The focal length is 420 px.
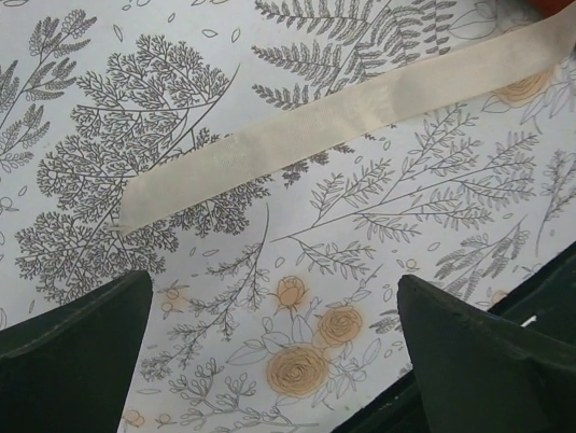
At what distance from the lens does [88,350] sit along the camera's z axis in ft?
0.326

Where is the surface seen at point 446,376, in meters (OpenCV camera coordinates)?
(0.041, 0.041, 0.107)

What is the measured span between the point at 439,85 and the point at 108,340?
0.195 metres

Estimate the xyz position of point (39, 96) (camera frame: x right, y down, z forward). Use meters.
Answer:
(-0.118, -0.057, 0.198)

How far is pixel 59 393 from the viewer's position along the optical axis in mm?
86

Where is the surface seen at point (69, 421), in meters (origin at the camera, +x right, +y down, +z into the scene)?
(-0.048, 0.045, 0.090)

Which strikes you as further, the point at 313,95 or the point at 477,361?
the point at 313,95

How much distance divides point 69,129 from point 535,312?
297mm

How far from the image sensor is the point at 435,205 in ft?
0.793

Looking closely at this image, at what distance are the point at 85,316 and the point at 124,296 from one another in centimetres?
2.5

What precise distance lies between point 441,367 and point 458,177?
15.3cm

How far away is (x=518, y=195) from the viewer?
0.811 ft

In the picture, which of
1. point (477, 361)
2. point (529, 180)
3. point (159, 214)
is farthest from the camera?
point (529, 180)

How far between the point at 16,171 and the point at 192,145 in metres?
0.088

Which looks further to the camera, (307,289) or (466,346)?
(307,289)

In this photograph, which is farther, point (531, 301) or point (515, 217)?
point (531, 301)

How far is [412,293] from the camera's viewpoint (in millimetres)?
134

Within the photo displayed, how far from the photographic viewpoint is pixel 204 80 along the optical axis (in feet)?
0.674

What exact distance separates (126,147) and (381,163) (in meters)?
0.133

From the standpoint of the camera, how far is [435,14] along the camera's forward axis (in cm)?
21.2

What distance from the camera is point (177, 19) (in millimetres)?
197

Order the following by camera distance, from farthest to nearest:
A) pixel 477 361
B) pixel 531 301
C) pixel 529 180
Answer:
pixel 531 301
pixel 529 180
pixel 477 361

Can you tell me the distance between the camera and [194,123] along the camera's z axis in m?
0.210
